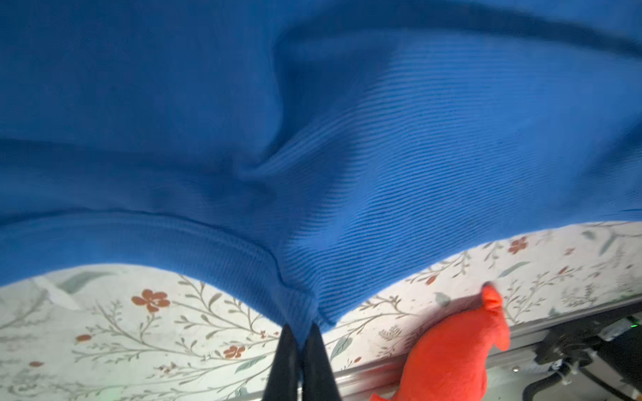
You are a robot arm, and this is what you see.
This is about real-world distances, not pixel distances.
The distance of point 488,186 from point 146,142 is about 6 inches.
The distance between the lens and point 217,389 is 8 inches.
Point 146,142 is at a depth of 4 inches.
Point 371,375 is at a depth of 10 inches.
Relative to the camera, point 488,186 sits at a depth of 5 inches.
The distance from the camera to point 209,150 comes out to 4 inches.
The camera sees point 193,29 at a depth of 3 inches.
From the viewpoint of this photo, point 306,329 is 3 inches away.
